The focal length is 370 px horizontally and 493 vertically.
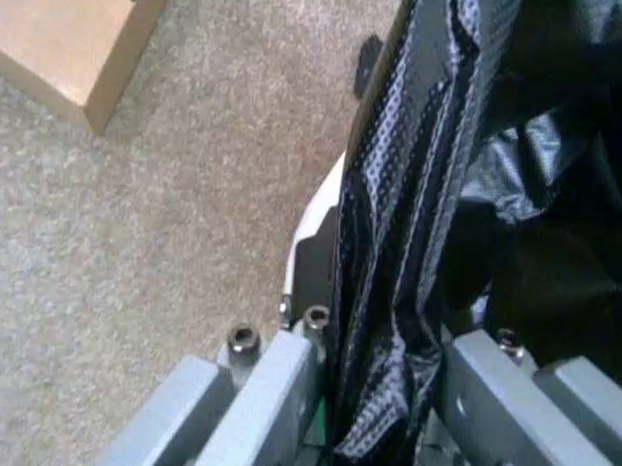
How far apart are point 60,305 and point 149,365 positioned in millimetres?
71

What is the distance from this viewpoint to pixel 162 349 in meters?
0.29

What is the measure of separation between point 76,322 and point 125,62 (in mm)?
148

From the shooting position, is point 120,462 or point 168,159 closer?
point 120,462

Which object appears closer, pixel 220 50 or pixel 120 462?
pixel 120 462

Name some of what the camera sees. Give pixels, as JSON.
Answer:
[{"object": "garbage bag", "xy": [393, 240]}]

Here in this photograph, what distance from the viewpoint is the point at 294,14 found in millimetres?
358

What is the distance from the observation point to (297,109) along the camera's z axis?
35.5cm

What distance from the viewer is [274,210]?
0.34 metres

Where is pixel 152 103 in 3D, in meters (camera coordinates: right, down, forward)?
(-0.130, -0.080, 0.304)

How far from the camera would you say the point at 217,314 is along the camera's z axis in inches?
12.31

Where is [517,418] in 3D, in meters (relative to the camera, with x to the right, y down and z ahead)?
(0.038, 0.026, 0.067)

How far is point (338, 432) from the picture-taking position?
3.41 inches

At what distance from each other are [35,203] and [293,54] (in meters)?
0.23

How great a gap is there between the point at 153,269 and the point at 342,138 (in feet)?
0.65

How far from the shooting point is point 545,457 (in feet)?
0.20

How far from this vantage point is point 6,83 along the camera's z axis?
266 millimetres

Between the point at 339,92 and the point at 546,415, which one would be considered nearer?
the point at 546,415
